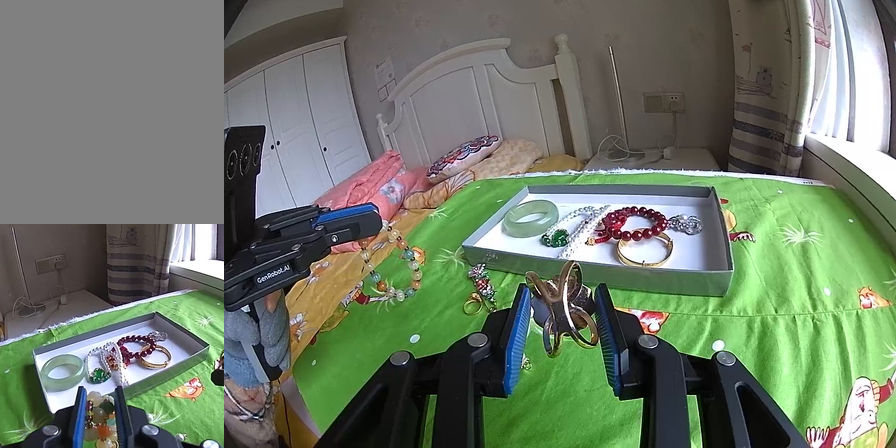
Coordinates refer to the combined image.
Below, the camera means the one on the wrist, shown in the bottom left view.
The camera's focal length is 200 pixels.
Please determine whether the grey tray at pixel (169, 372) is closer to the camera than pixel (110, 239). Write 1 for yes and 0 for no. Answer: 1
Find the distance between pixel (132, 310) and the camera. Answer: 54 centimetres, roughly.
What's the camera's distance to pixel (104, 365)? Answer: I'd estimate 34 centimetres.
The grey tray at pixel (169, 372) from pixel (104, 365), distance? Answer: My estimate is 11 centimetres.
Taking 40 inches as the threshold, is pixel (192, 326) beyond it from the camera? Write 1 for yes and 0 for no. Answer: 0
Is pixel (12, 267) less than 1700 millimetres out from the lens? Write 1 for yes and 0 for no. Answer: 1
